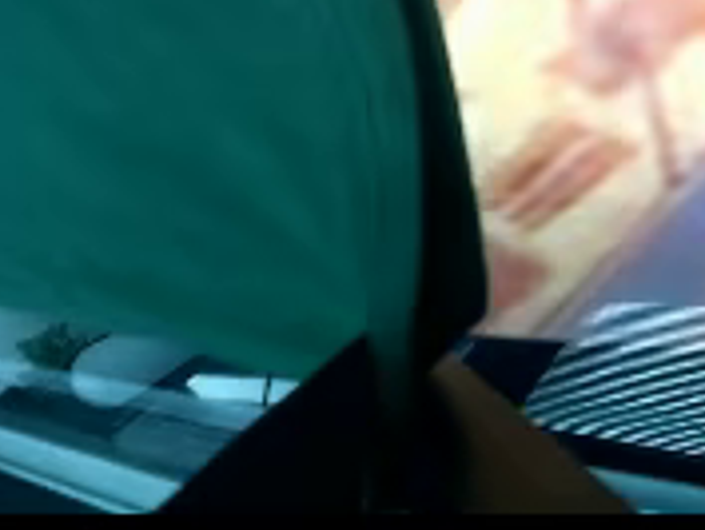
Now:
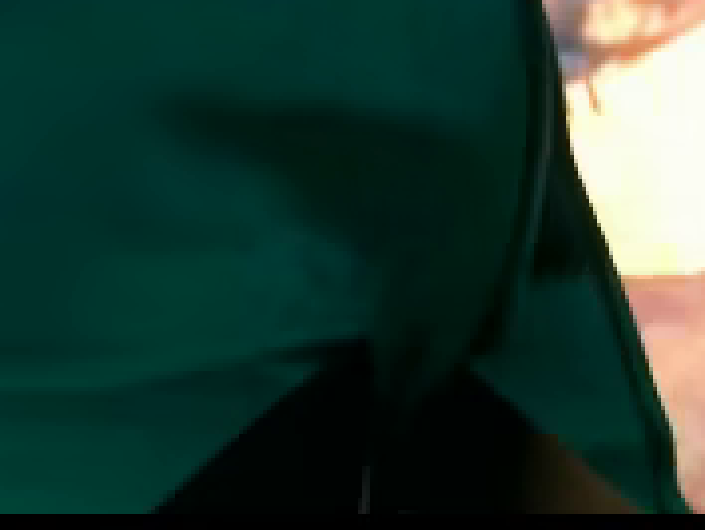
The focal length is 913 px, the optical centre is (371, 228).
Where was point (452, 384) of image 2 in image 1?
on the gripper
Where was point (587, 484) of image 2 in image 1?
on the gripper
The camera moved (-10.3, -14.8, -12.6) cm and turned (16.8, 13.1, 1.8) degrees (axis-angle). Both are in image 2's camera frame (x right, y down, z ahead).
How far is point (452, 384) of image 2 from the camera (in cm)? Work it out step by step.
Match in image 1: it moves with the camera, so can't triangulate
Estimated depth ≈ 13.7 cm
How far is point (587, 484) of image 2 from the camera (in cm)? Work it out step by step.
Match in image 1: it moves with the camera, so can't triangulate
Estimated depth ≈ 10.6 cm
